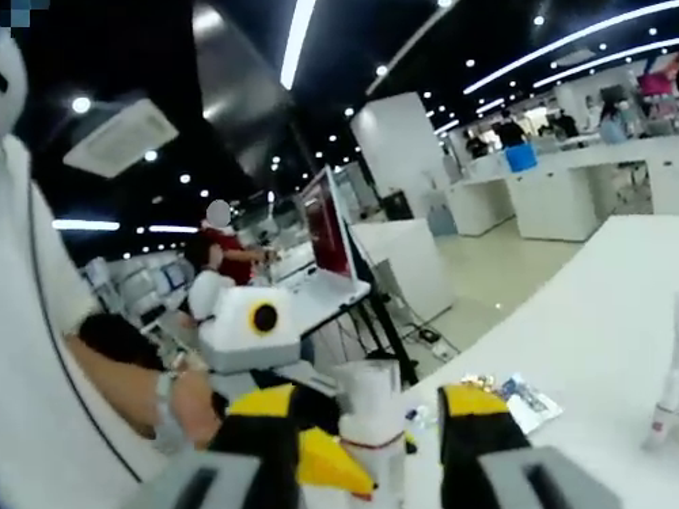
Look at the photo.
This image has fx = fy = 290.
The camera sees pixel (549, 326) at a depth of 0.42 m.
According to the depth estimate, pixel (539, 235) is 2.38 m from the camera.
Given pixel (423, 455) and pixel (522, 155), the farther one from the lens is pixel (522, 155).
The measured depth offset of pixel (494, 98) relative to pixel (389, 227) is 2.36 m.
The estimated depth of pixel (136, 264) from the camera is 4.58 m.
